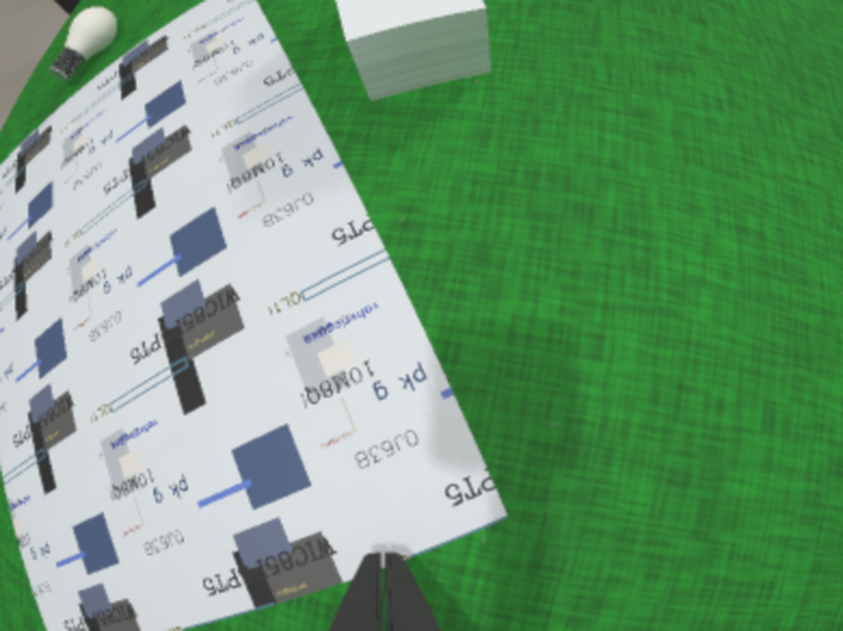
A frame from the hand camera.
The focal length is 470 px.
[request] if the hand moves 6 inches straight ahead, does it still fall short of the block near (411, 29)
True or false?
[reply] false
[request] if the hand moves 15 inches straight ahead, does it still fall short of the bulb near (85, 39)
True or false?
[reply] false
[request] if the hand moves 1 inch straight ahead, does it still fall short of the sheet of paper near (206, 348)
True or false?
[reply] true
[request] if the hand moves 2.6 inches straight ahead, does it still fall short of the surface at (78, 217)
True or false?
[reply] true
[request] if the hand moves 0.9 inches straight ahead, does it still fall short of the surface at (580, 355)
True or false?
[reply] true
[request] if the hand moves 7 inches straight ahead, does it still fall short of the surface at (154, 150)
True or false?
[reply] false
